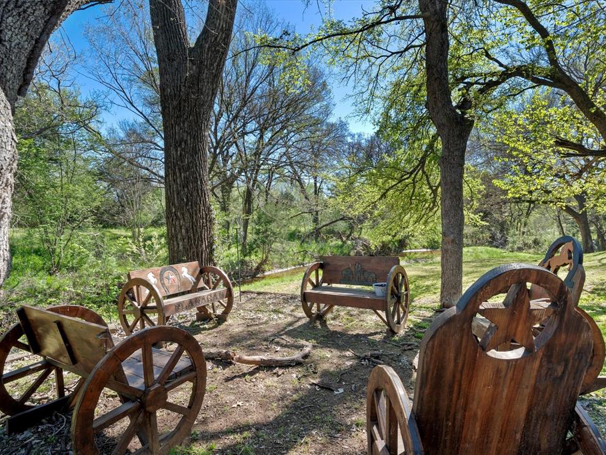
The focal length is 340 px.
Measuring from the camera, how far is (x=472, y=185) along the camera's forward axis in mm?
7779

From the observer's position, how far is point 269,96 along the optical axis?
42.8ft

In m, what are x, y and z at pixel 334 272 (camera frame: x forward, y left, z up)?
(5.31, -0.50, -0.71)

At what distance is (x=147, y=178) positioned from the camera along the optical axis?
40.8 ft

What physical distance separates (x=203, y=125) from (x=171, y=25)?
5.18ft

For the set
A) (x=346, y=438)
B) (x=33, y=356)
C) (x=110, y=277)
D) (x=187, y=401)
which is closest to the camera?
(x=346, y=438)

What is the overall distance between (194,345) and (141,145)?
39.3ft

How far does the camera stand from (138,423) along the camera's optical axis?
83.2 inches

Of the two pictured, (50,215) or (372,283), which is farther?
(50,215)

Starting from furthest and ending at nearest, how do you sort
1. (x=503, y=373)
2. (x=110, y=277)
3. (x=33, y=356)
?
(x=110, y=277)
(x=33, y=356)
(x=503, y=373)

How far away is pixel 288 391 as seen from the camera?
122 inches

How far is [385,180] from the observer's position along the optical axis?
7927mm

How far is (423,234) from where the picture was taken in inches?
417

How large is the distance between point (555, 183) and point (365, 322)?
7.45 metres

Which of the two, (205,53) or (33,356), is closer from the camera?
(33,356)

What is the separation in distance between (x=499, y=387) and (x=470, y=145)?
54.0 feet

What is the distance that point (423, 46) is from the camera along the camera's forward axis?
671cm

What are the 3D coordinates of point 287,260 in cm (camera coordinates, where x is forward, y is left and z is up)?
(1357, 61, -133)

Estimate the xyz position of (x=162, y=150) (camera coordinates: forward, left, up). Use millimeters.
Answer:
(12659, 5268, 2892)

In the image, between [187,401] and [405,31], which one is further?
[405,31]

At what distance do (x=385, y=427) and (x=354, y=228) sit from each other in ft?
45.6

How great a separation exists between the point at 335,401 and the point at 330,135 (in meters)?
12.7

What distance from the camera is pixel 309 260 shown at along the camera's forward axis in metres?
14.4
